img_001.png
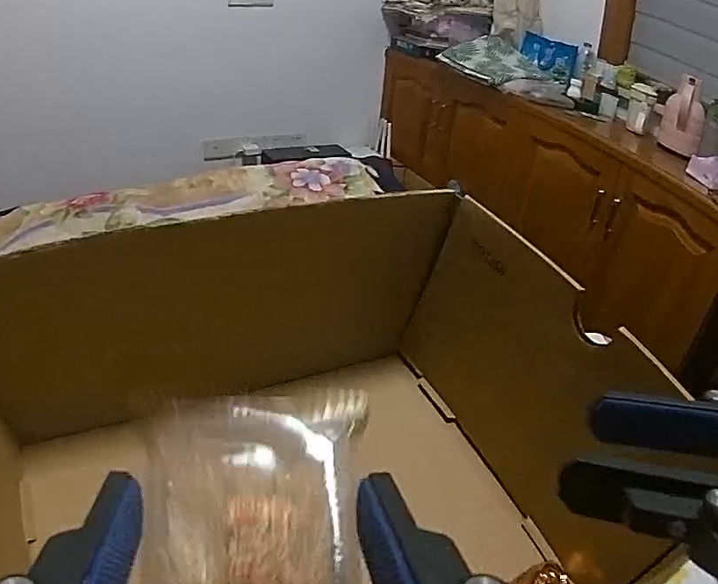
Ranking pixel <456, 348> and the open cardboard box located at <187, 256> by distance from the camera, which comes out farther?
From the camera's viewpoint, the farther of pixel <456, 348> and the open cardboard box located at <187, 256> is pixel <456, 348>.
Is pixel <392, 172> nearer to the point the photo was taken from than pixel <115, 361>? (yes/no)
no
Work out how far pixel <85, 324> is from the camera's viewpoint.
The camera's distance to pixel <85, 324> comes out to 25.0 cm.
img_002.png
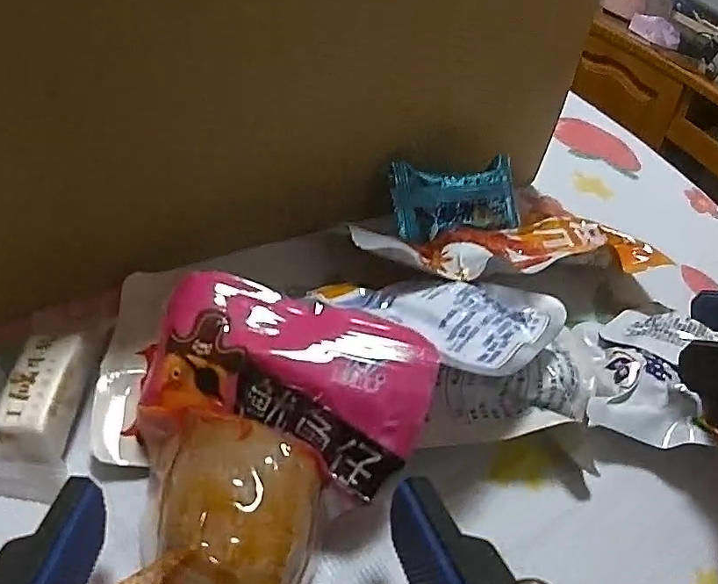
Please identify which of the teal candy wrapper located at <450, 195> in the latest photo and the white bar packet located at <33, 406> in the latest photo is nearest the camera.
Weighing the teal candy wrapper located at <450, 195> in the latest photo against the white bar packet located at <33, 406> in the latest photo for camera distance, the nearer is the white bar packet.
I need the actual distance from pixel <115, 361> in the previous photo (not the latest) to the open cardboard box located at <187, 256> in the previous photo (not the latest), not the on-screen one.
In the real scene, pixel <115, 361> in the previous photo (not the latest) and the open cardboard box located at <187, 256> in the previous photo (not the latest) are separated by 7.2 cm, point to point.
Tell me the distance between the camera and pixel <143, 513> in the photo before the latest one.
Seen from the camera, pixel <143, 513> in the photo before the latest one lies at a depth of 10.0 cm.
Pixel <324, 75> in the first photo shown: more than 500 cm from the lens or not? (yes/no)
no
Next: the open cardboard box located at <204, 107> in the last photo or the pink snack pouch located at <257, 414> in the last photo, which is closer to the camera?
Weighing the open cardboard box located at <204, 107> in the last photo against the pink snack pouch located at <257, 414> in the last photo for camera distance, the nearer is the pink snack pouch.
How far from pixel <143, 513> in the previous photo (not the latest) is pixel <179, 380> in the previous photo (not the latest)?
The 3D distance between pixel <179, 380> in the previous photo (not the latest) and pixel <143, 513> in the previous photo (not the latest) comes to 20.8 cm.
